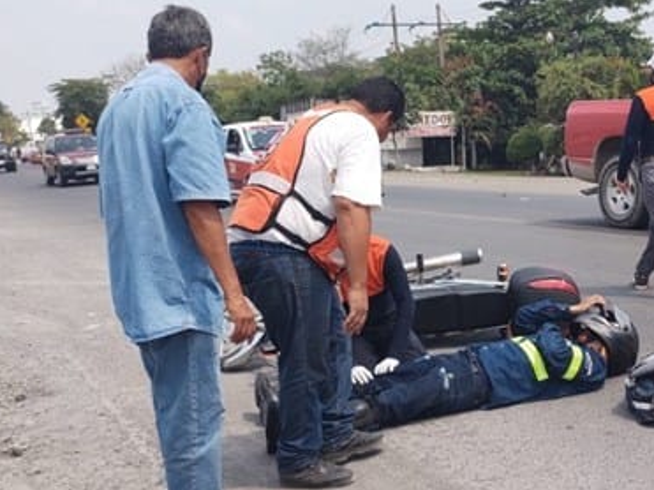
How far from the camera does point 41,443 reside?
228 inches

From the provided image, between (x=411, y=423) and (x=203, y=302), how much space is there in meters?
2.00

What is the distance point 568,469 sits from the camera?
181 inches

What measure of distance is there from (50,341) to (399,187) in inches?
800

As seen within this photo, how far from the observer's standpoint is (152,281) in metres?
3.76

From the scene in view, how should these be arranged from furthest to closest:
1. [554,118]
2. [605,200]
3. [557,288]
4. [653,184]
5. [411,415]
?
[554,118]
[605,200]
[653,184]
[557,288]
[411,415]

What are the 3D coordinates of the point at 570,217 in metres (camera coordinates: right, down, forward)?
(3.37, -0.39, 15.11)

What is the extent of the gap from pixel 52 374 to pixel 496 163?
39820 mm

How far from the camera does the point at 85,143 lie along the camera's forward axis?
36.7 meters

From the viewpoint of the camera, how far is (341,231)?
437cm

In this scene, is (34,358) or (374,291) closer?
(374,291)

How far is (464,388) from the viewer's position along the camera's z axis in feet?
18.2

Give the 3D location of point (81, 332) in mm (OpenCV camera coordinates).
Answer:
(-1926, 698, 8980)

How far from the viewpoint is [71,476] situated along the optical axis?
5.13 metres

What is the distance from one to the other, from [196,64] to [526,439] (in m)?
2.35

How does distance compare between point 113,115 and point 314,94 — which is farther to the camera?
point 314,94

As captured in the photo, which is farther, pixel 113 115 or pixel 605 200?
pixel 605 200

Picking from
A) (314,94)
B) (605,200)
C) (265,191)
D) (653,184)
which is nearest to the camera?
(265,191)

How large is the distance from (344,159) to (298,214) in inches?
11.1

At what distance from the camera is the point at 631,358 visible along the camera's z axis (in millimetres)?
6019

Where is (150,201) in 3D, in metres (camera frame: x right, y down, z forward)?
(-0.58, -0.14, 3.75)

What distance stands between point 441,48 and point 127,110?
51307 mm

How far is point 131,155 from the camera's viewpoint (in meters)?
3.76
